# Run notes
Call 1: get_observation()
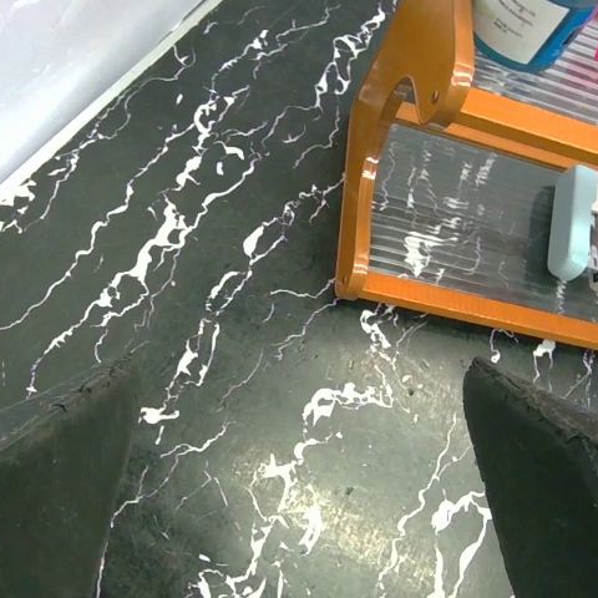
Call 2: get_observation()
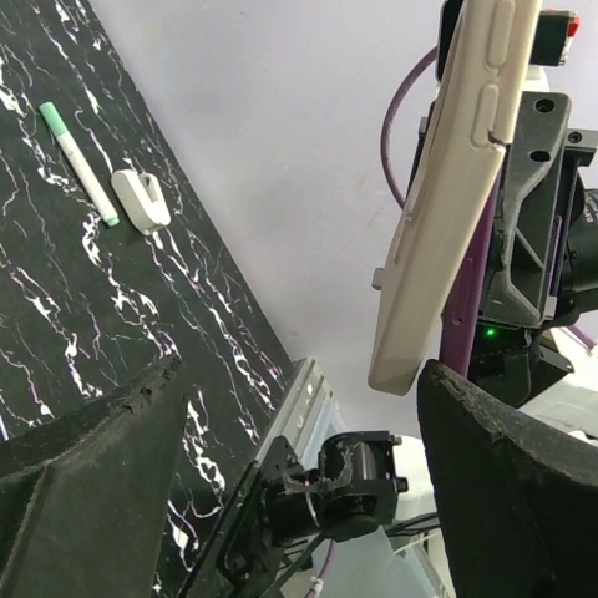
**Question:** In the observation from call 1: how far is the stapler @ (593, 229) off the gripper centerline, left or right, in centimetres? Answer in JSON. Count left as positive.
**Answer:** {"left_cm": -23.0}

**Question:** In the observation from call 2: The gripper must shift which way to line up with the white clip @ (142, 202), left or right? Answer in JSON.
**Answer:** {"value": "left"}

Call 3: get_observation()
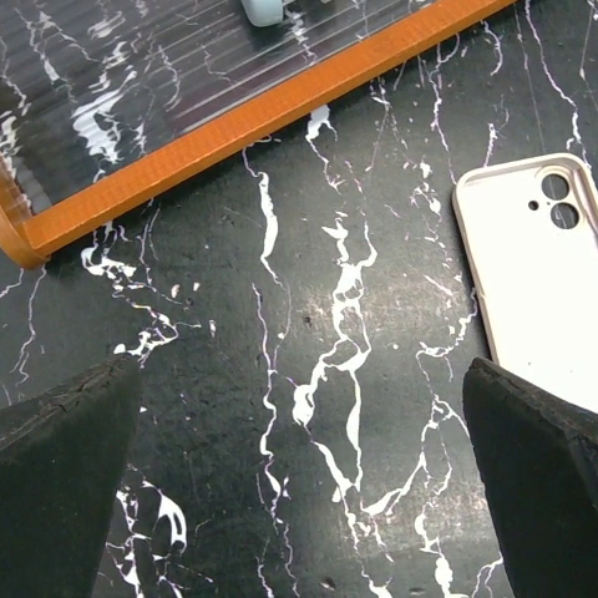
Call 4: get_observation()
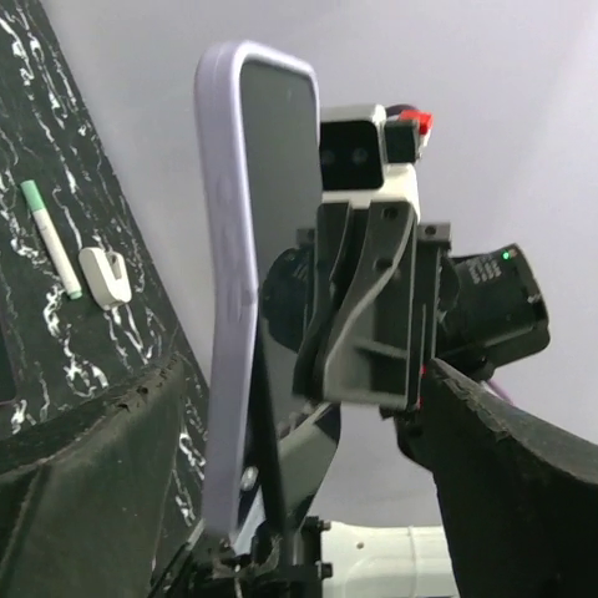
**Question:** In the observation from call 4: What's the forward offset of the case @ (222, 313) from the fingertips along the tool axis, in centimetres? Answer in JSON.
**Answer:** {"value_cm": 0.9}

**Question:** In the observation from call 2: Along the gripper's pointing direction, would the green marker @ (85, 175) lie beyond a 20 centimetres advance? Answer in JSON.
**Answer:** {"value": true}

